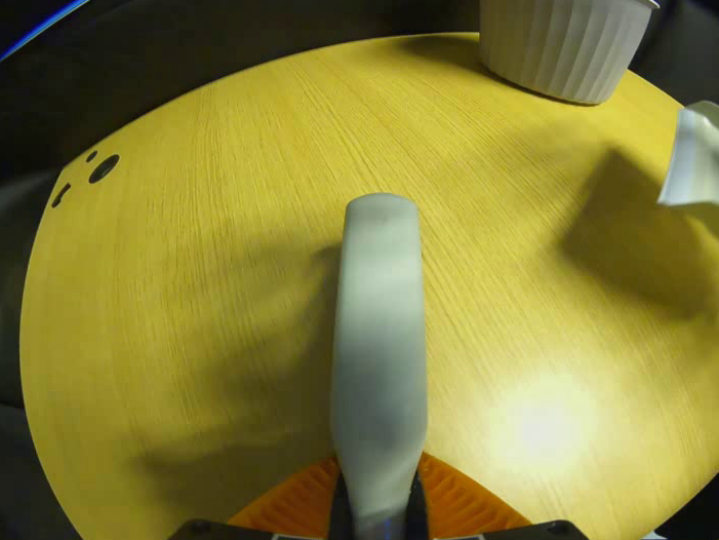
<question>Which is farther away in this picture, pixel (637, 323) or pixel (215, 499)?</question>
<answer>Pixel (637, 323), it's more distant.</answer>
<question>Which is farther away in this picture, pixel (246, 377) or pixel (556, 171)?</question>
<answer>Pixel (556, 171), it's more distant.</answer>
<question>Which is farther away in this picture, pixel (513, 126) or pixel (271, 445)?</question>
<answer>Pixel (513, 126), it's more distant.</answer>
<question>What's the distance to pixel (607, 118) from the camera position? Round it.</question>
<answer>Close to 25 centimeters.</answer>
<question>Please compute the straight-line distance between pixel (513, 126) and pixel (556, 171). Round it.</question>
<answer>7 centimeters or so.</answer>
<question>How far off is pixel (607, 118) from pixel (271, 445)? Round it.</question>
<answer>Approximately 46 centimeters.</answer>
